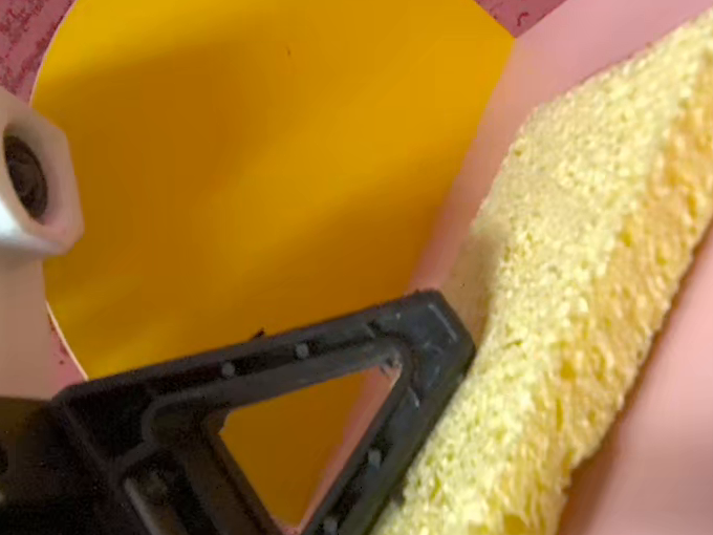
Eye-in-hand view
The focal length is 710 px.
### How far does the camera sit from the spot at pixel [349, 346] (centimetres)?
roughly 14.6 cm

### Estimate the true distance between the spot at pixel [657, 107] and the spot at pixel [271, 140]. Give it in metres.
roughly 0.144 m

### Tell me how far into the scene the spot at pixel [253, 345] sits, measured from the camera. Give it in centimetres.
roughly 14.5 cm

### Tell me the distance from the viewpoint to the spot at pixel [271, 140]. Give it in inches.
roughly 9.8 in

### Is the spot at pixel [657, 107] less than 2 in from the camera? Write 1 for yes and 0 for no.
0

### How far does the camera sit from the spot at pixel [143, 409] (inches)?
roughly 5.5 in

